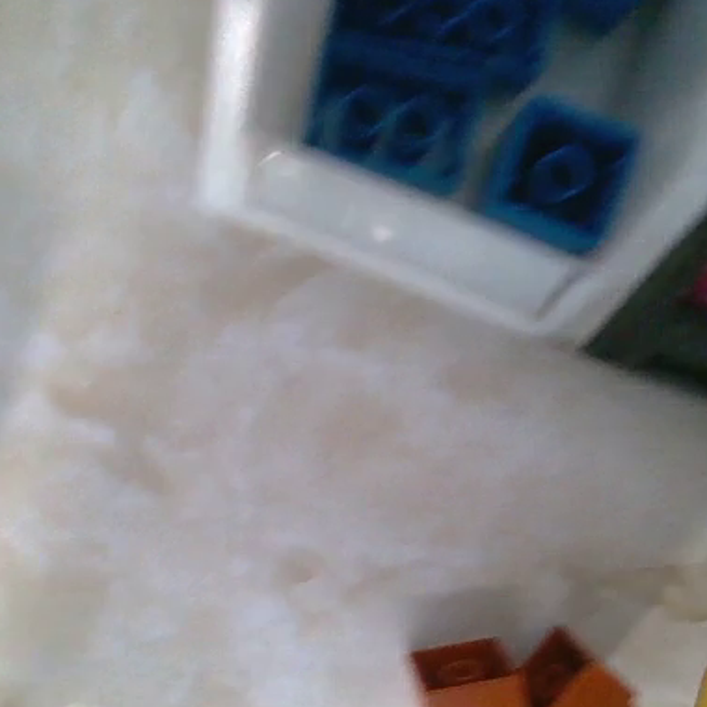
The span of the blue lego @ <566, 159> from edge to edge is 1.4 inches.
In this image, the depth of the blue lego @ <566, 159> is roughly 7.9 inches.
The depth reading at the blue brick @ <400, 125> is 8.6 inches.
